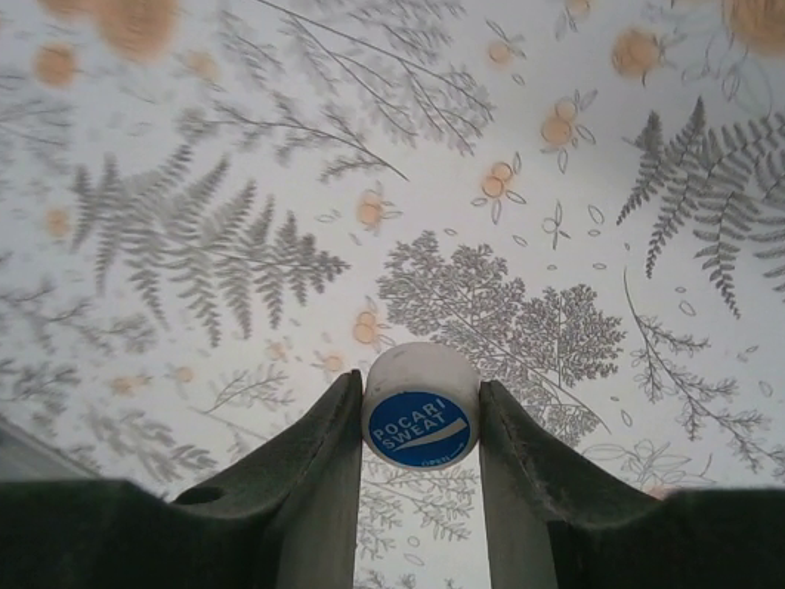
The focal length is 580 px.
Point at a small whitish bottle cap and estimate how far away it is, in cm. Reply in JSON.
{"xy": [422, 389], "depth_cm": 13.2}
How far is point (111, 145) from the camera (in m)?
0.302
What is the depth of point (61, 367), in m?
0.338
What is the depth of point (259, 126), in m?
0.284
